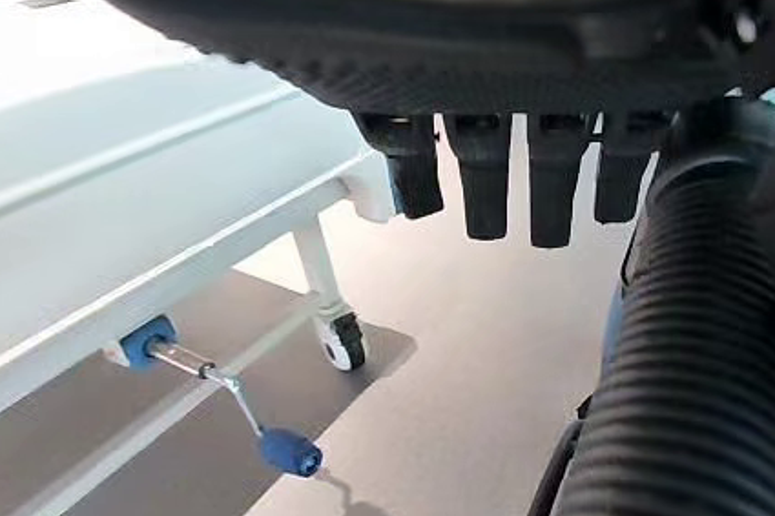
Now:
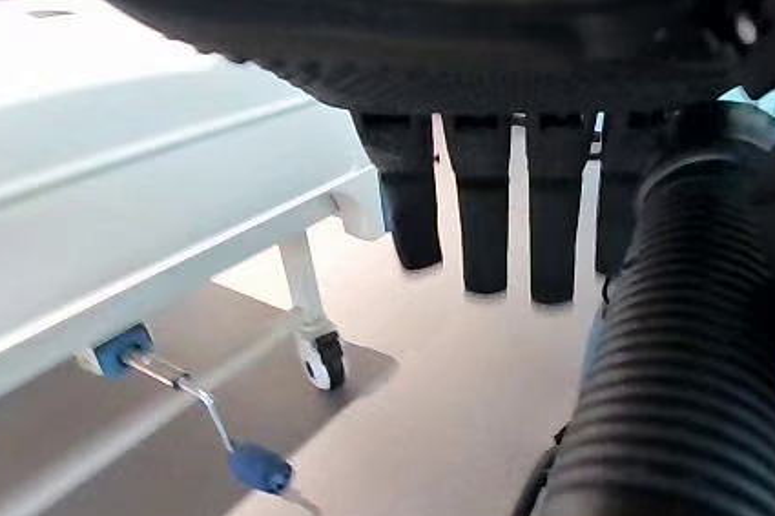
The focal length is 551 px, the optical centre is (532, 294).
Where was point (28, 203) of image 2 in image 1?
[41, 204]
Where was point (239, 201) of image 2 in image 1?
[249, 189]
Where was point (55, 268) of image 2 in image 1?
[74, 268]
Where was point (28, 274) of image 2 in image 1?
[47, 275]
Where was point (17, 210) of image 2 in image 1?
[31, 212]
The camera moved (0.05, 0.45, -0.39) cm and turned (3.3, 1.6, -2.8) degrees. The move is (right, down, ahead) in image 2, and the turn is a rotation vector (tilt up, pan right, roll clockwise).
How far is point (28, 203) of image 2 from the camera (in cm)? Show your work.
Match in image 1: (41, 204)
Lens distortion: small
With the camera's turn undone = (41, 204) rotated by (-3.3, -1.6, 2.8) degrees = (22, 210)
Shift in y = 210 - 203 = 7 px, too small to triangulate
Depth by eye ≈ 31.6 cm
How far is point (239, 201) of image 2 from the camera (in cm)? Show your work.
Match in image 1: (249, 189)
Lens distortion: small
With the camera's turn undone = (249, 189) rotated by (-3.3, -1.6, 2.8) degrees = (237, 206)
Shift in y = 206 - 201 = 5 px, too small to triangulate
Depth by eye ≈ 39.2 cm
